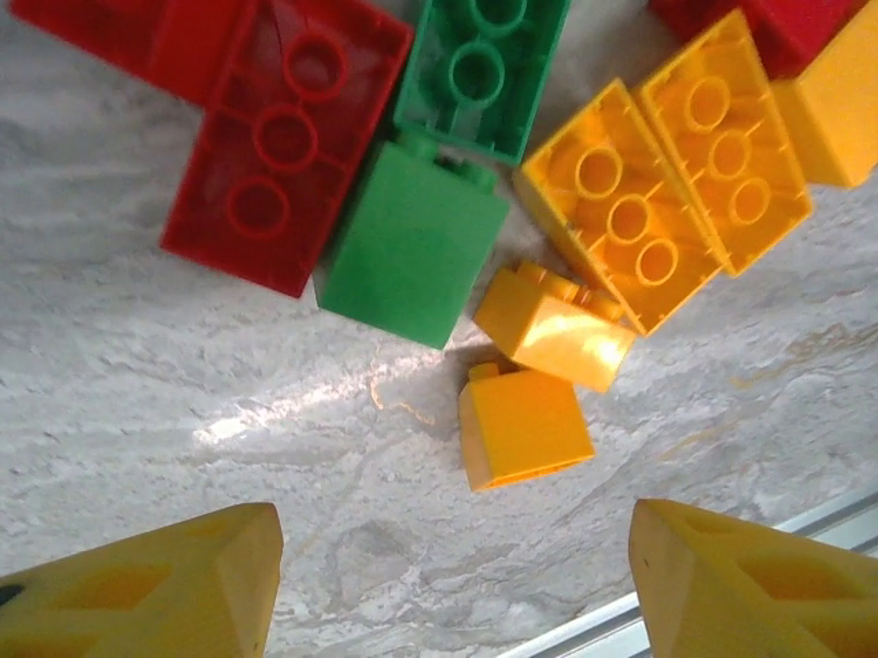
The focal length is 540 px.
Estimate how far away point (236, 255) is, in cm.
12.0
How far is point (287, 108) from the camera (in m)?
0.11
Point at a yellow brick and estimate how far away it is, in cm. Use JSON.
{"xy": [827, 106], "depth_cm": 13.6}
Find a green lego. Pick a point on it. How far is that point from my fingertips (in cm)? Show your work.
Where the fingertips would meet: at (453, 532), depth ≈ 9.3 cm
Green lego: at (413, 246), depth ≈ 11.9 cm
Forward = object depth - fingertip depth = 11.9 - 9.3 = 2.6 cm
Right of the fingertips ≈ -0.8 cm
Down from the fingertips ≈ -5.3 cm
Distance = √(forward² + right² + down²) = √(2.6² + (-0.8)² + (-5.3)²) = 6.0 cm
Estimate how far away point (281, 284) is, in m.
0.12
